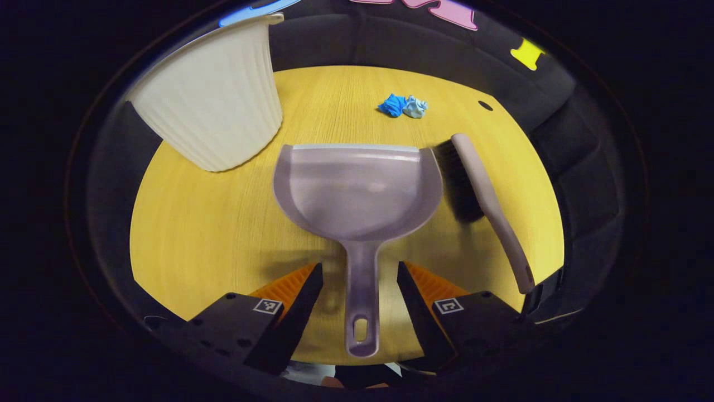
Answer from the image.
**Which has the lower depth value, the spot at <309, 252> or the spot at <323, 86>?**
The spot at <309, 252>.

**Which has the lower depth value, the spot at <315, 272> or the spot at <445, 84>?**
The spot at <315, 272>.

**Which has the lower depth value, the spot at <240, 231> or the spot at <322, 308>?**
The spot at <322, 308>.

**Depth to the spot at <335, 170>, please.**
About 22.8 cm.

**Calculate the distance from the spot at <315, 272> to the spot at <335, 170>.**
About 14.7 cm.

